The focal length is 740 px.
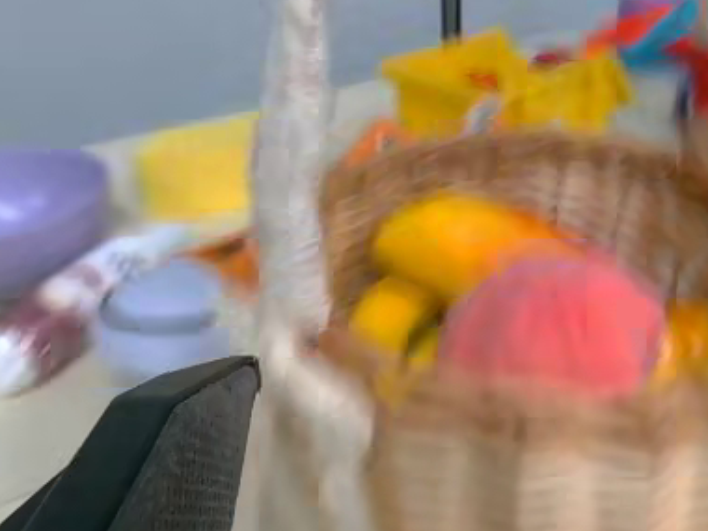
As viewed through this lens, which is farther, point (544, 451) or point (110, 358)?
point (110, 358)

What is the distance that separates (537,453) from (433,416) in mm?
28

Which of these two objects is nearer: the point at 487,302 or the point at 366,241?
the point at 487,302

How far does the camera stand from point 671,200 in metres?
0.303

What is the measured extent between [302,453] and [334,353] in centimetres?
3.6

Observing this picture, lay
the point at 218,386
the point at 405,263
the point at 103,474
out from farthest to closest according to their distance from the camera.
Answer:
the point at 405,263, the point at 218,386, the point at 103,474

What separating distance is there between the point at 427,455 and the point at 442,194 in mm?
171

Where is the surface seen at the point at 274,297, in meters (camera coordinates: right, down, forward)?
(-0.020, 0.009, 0.195)

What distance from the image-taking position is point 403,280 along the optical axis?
329mm

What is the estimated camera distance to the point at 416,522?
203 mm

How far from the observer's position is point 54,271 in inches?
16.31

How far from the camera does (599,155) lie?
319 millimetres

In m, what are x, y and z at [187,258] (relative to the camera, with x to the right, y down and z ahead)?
(-0.082, -0.003, 0.379)

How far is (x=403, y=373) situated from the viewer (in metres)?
0.188

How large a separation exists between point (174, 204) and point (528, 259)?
0.345 m

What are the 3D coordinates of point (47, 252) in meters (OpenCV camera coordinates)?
(-0.159, -0.006, 0.407)

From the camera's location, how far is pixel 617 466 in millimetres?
180

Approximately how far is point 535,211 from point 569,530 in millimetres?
183

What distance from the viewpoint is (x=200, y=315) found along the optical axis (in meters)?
0.341

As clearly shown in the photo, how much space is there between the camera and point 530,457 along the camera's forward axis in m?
0.181

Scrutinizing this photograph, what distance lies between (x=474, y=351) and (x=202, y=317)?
0.579 feet

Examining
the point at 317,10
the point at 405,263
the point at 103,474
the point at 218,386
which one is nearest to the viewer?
the point at 103,474

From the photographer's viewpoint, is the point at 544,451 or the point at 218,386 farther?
the point at 544,451
